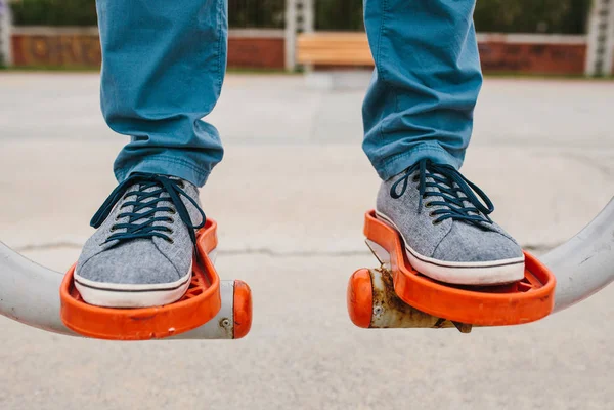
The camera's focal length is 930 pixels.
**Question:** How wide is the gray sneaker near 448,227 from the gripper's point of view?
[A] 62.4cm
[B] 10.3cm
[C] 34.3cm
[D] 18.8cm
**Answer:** B

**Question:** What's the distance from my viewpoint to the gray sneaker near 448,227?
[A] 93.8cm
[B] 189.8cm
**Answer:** A

